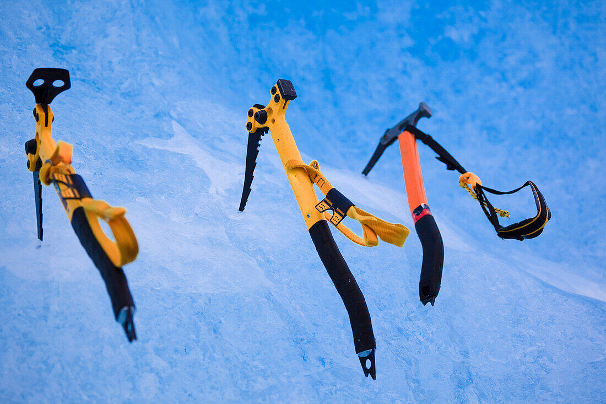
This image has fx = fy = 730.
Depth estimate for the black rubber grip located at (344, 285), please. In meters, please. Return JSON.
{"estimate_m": 1.2}
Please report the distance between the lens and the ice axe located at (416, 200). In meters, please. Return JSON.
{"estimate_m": 1.5}
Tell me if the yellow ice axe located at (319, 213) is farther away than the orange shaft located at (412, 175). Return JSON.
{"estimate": false}
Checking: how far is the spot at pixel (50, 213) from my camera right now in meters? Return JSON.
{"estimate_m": 1.3}
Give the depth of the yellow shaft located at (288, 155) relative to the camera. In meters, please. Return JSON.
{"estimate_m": 1.4}
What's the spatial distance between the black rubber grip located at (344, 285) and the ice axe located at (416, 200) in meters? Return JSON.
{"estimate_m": 0.4}
